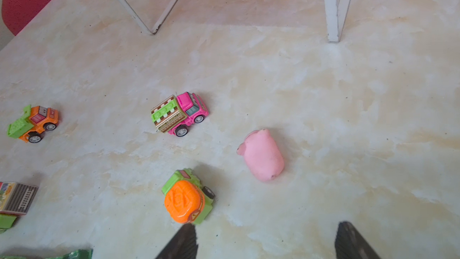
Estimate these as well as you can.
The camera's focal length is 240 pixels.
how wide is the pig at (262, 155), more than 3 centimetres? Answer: yes
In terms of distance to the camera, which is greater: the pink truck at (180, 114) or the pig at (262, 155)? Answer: pink truck
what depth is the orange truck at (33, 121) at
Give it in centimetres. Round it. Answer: 31
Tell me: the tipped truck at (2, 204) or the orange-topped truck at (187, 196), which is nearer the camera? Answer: orange-topped truck
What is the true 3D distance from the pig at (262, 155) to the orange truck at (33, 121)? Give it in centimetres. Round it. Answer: 33
